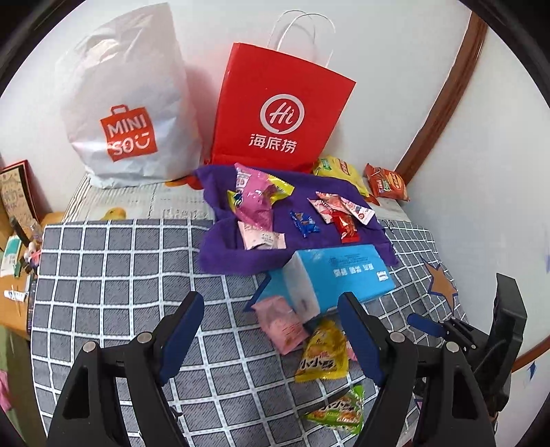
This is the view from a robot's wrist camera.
Input: Range to the spot at pixel (141, 118)? Reply in plain English.
Output: About 0.234 meters.
Input: What is the distance between the camera and the spot at pixel (223, 191)? Reply in plain English.
Output: I'd say 0.362 meters.
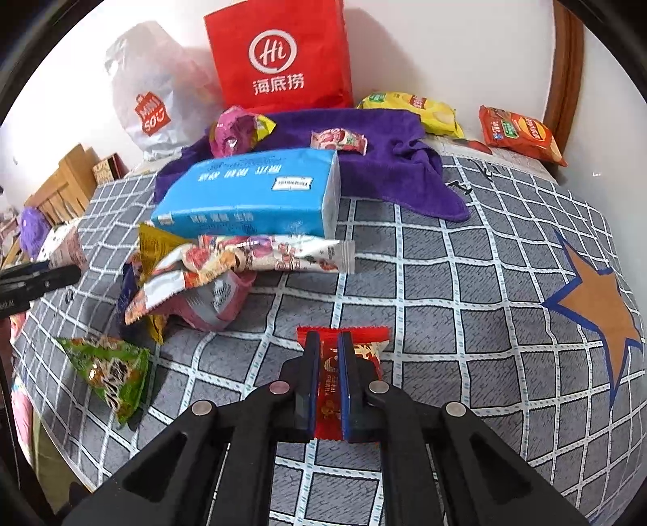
Input: Range to the spot at pixel (171, 133)? Reply in plain English.
Output: About 0.373 meters.
Input: What is the distance between the camera and the spot at pixel (341, 481)? Reply in plain English.
Output: I'd say 0.100 meters.
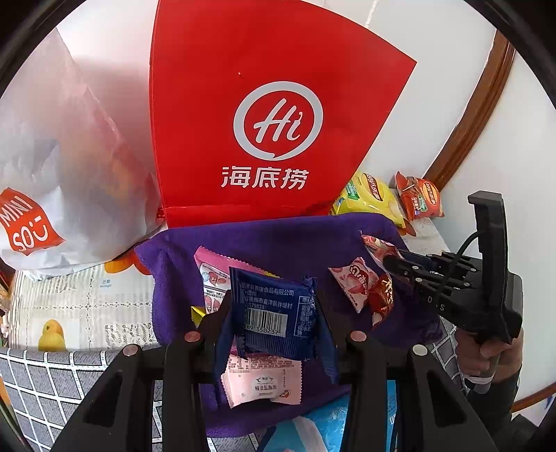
Input: Range to the spot at pixel (108, 274)? Reply in plain English.
Output: About 0.197 meters.
Input: What is the distance between the camera and the spot at pixel (373, 130)? Reply in plain English.
Output: I'd say 0.193 meters.
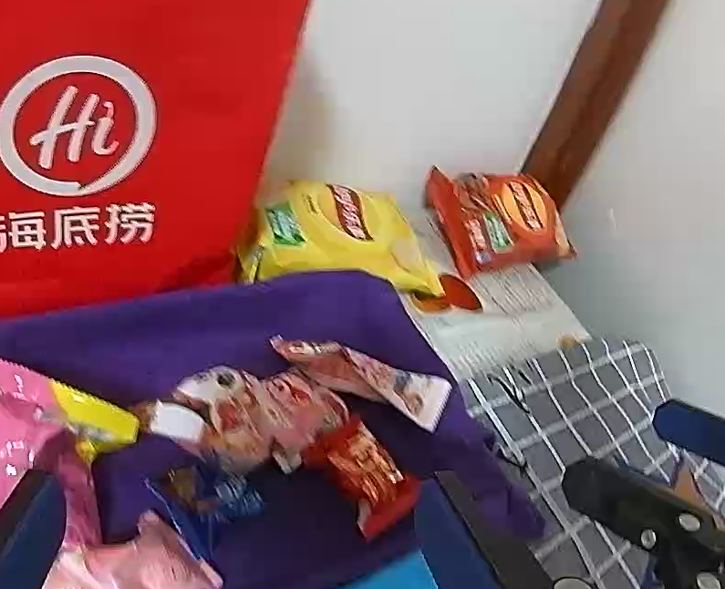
Input: Range to the spot at pixel (454, 521)? Reply in plain English.
Output: About 0.099 meters.
Input: What is the distance between the camera and the spot at pixel (579, 516)? Reply in plain English.
Output: I'd say 0.382 meters.
